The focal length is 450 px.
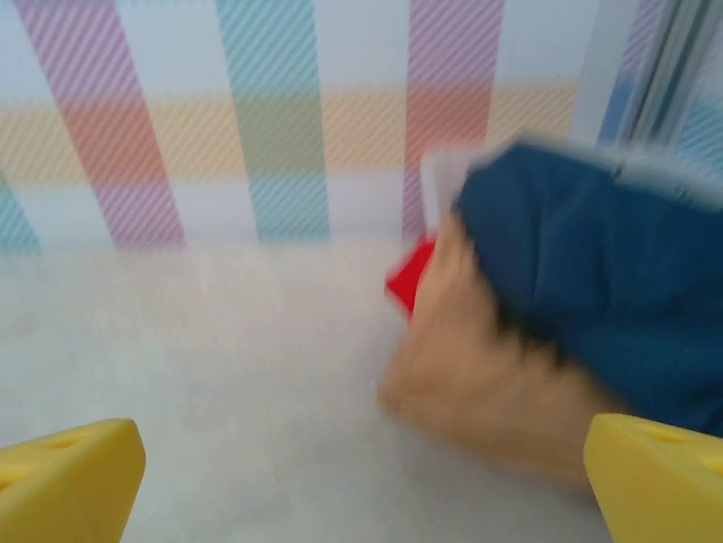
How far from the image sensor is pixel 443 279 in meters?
0.264

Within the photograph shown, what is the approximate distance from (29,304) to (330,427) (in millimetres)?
345

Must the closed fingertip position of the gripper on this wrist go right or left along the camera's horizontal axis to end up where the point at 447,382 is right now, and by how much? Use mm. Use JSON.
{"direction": "right", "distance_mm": 44}

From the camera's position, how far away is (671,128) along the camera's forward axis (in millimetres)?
450

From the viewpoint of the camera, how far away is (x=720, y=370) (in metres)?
0.186

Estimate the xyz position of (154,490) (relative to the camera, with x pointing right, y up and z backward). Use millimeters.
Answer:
(-135, -145, -293)

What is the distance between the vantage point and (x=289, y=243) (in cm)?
51.9

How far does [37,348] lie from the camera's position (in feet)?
1.303

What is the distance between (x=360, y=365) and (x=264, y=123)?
268mm

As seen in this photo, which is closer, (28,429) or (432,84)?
(28,429)

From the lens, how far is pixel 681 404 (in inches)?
7.17

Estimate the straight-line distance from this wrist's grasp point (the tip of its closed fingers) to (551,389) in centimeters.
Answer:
14.0

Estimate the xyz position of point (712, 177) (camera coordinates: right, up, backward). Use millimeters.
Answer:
(320, 86, -395)

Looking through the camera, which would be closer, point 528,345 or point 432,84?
point 528,345

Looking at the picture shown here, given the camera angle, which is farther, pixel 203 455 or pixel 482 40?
pixel 482 40

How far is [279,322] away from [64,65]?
0.320 meters

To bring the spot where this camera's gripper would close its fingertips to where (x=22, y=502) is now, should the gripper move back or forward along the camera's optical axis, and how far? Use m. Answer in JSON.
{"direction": "back", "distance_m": 0.030}

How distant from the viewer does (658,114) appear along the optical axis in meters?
0.451

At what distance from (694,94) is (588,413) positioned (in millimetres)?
403

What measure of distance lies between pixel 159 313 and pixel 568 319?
36.2 centimetres

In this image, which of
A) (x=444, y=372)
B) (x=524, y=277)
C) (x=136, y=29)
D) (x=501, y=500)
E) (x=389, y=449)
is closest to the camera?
(x=444, y=372)

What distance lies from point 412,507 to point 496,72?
0.398m

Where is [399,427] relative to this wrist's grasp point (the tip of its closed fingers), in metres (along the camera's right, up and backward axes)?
(0.030, -0.078, -0.232)

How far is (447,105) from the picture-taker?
45.9 cm

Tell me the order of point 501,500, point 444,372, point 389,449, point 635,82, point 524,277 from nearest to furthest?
1. point 444,372
2. point 524,277
3. point 501,500
4. point 389,449
5. point 635,82

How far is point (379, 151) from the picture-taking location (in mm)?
484

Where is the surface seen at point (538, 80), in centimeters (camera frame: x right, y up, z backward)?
(18.5, 19.5, -44.8)
